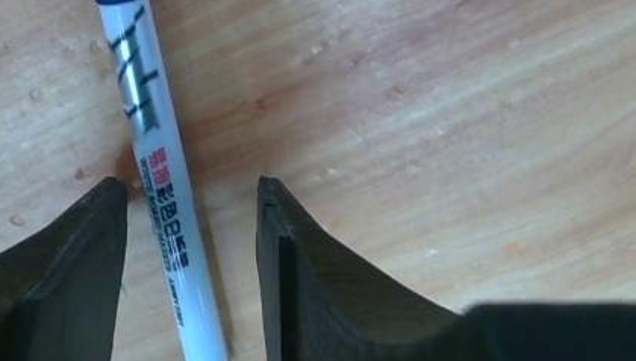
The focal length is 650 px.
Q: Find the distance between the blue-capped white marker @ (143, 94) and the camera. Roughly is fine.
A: ~13 centimetres.
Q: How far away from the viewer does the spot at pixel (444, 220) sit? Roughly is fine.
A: ~16 centimetres.
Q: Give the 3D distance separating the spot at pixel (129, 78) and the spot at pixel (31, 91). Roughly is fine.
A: ~3 centimetres.
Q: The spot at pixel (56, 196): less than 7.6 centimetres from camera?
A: No.
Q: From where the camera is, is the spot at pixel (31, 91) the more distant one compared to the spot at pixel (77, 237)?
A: Yes.
